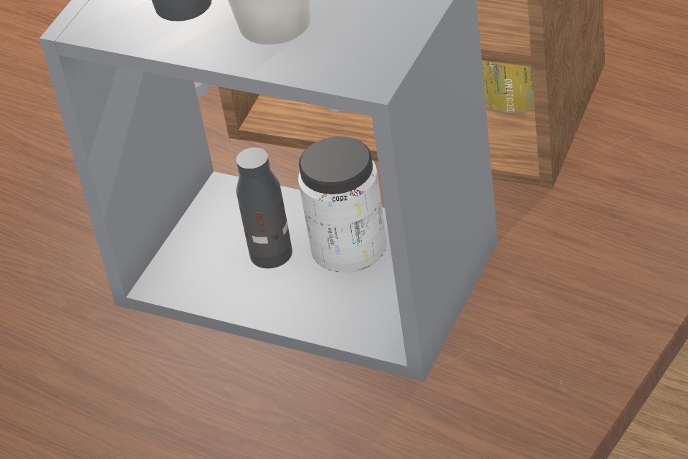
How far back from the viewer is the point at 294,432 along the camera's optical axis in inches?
68.71

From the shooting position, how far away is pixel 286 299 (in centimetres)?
184.8

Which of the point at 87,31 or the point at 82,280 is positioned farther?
the point at 82,280

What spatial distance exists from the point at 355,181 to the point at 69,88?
0.912 ft

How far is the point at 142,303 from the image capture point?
1.872 meters

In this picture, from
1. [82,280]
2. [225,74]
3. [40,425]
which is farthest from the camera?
[82,280]

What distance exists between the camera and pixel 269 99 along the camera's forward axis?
81.66 inches

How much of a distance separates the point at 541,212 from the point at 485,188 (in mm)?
115

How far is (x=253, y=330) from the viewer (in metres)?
1.827

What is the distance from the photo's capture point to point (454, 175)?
1.733 m

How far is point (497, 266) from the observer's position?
1869 mm

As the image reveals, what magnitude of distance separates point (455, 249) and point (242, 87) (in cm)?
28.7

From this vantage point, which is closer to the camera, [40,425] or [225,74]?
[225,74]

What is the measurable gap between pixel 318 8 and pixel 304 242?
32.1 cm

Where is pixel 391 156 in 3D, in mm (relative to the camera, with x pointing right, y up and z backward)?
(39, 59, -1586)

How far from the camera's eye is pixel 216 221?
76.36 inches

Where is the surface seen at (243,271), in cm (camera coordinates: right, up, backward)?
(-9.8, -4.1, -188.3)
